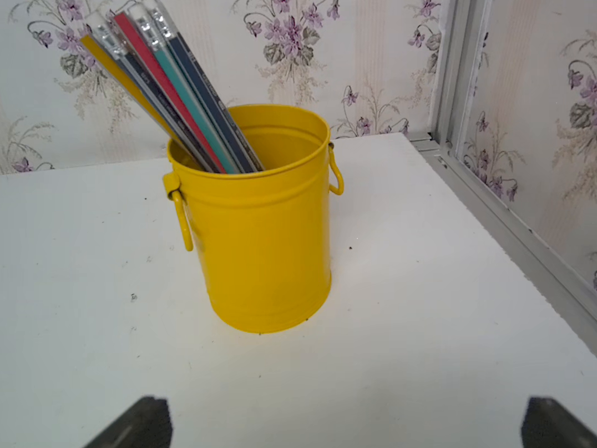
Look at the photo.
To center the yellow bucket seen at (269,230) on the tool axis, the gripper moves 5 cm left and 3 cm down.
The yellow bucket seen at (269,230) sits 23 cm from the camera.
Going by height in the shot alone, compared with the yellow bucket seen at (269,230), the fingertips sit lower.
